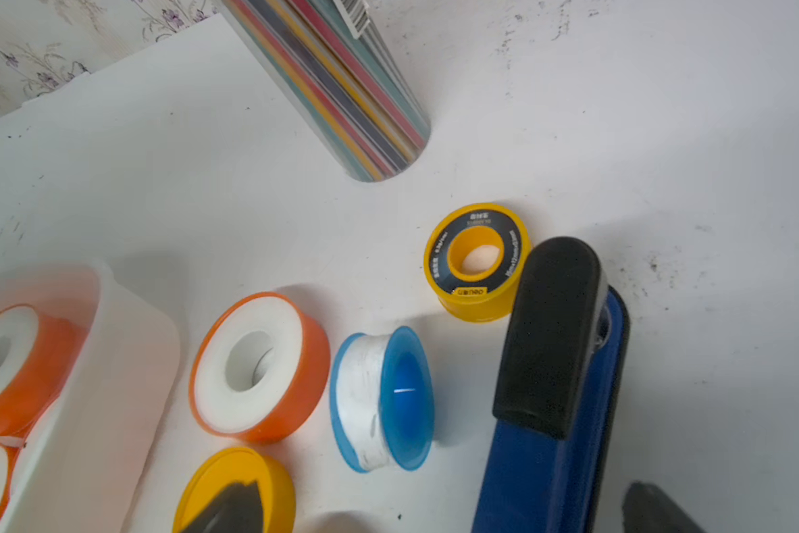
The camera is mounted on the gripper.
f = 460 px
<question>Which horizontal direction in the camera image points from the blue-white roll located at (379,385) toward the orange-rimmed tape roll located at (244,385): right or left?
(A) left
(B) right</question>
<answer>A</answer>
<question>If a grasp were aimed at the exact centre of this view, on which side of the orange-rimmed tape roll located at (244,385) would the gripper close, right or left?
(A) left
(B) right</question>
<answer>B</answer>
